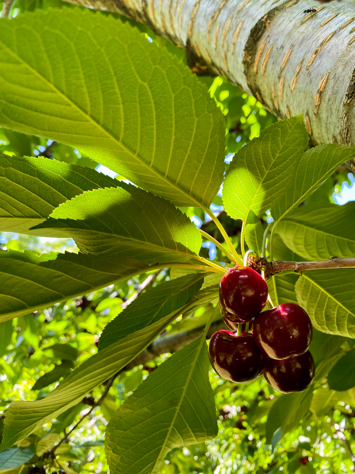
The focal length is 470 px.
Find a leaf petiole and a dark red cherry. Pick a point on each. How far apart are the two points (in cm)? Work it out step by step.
Leaf petiole: at (218, 245), depth ≈ 21.5 cm
Dark red cherry: at (283, 331), depth ≈ 18.1 cm
Offset in the image plane ≈ 3.9 cm
Depth offset = 21.5 − 18.1 = 3.4 cm
Straight-line distance = √(offset in the image plane² + depth offset²) = √(3.9² + 3.4²) = 5.2 cm
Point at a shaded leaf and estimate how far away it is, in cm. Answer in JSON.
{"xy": [126, 225], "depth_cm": 18.6}
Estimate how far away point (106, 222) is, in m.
0.182
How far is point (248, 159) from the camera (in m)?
0.186
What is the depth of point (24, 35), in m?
0.138
